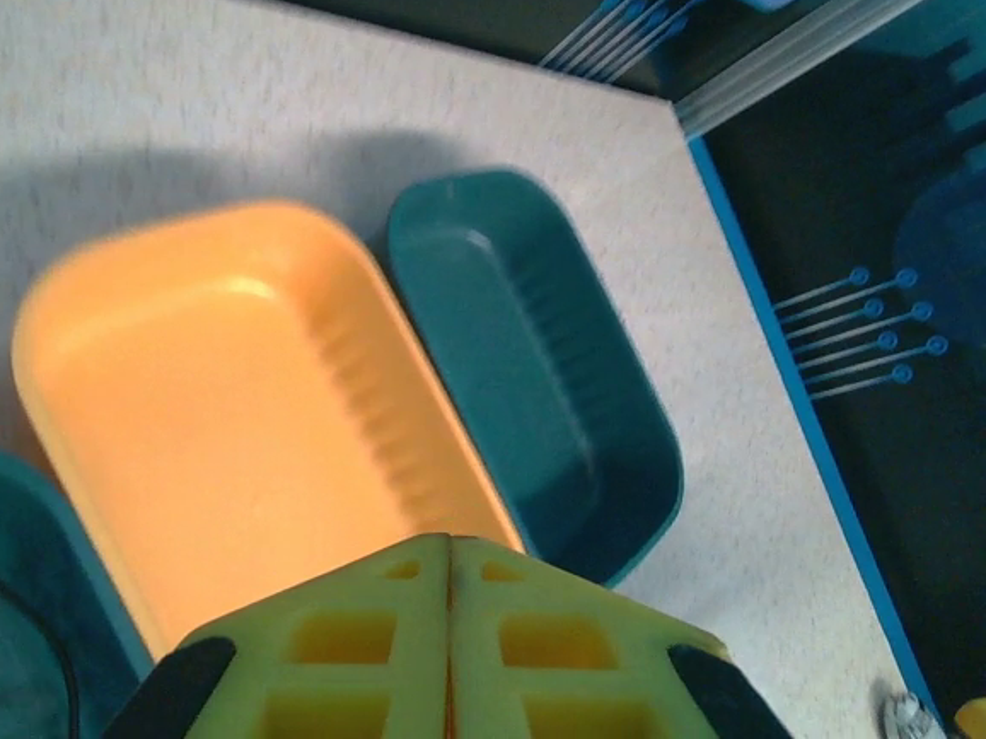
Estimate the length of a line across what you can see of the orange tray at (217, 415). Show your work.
True size ≈ 16.2 cm
Opposite edges: (77, 510), (417, 340)
Size in the image = √((417 − 77)² + (510 − 340)²) = 380 px
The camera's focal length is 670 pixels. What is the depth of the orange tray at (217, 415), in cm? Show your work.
Depth = focal length × true size / size in the image = 670 × 16.2 / 380 = 28.6 cm
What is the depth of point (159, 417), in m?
0.300
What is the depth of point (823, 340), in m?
0.743
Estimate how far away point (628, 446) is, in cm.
45.2
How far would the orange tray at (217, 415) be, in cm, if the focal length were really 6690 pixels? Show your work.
Depth = focal length × true size / size in the image = 6690 × 16.2 / 380 = 285.2 cm
